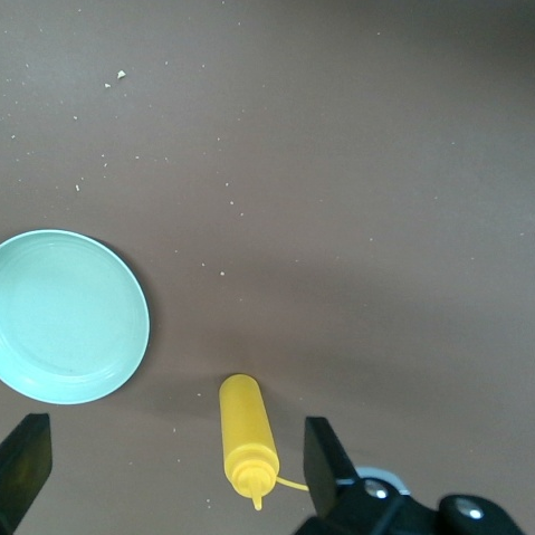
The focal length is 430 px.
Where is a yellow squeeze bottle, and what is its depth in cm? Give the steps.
Location: (248, 445)
Opposite edges: (223, 444), (273, 439)
Span in the image = √((273 - 223)² + (444 - 439)²) = 50 px
Physical span ≈ 4.5 cm
Depth = focal length · physical span / span in the image = 430 · 4.5 / 50 = 38.7 cm
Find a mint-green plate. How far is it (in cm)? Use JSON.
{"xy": [57, 311], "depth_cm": 48.4}
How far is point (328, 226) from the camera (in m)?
0.460
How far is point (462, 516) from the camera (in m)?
0.092
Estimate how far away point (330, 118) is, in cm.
43.5
